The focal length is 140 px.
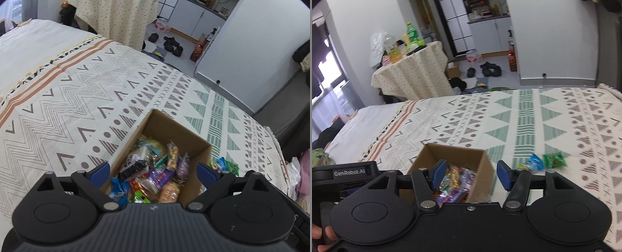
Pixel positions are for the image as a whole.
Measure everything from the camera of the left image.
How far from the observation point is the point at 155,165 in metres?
0.283

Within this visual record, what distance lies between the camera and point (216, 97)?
587 mm

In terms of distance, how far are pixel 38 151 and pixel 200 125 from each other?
0.474 m

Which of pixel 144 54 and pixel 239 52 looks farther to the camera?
pixel 239 52

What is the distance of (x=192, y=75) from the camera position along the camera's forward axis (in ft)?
4.973

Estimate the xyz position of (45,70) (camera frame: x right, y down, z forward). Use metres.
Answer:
(-0.388, -0.209, 0.374)

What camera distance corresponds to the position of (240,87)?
1.385 meters

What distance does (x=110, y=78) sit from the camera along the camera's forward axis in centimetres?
44.7

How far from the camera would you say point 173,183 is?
11.61 inches

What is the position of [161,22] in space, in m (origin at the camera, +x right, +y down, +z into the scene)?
(0.123, -1.816, 1.961)

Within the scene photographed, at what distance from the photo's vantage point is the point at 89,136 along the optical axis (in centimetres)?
31.4

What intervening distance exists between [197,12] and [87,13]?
212.3 cm

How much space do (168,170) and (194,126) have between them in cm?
21.4

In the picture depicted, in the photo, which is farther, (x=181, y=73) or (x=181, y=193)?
(x=181, y=73)

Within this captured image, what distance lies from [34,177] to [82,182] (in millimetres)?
260

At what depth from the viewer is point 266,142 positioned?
1.770ft

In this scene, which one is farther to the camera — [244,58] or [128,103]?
[244,58]
